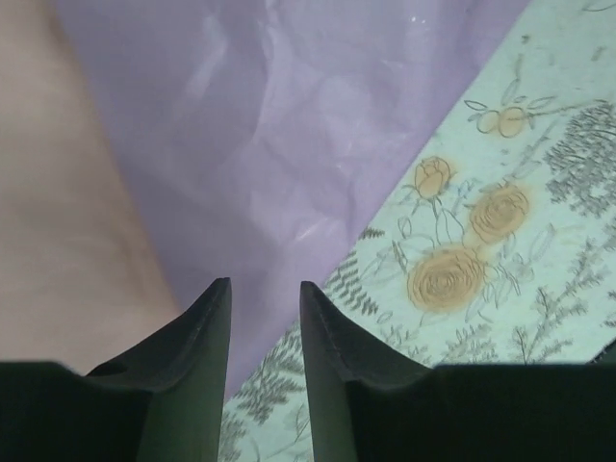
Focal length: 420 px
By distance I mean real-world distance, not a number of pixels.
Q1. How far is pixel (126, 82) located from pixel (369, 116)?
A1. 97 millimeters

Q2. Please report the distance between the lens and pixel (89, 161).
A2. 167 millimeters

Q3. Estimate how far from the lens pixel (369, 116) is.
A3. 172 millimeters

Q4. What is the distance between the camera and pixel (7, 365)?
A4. 32 millimeters

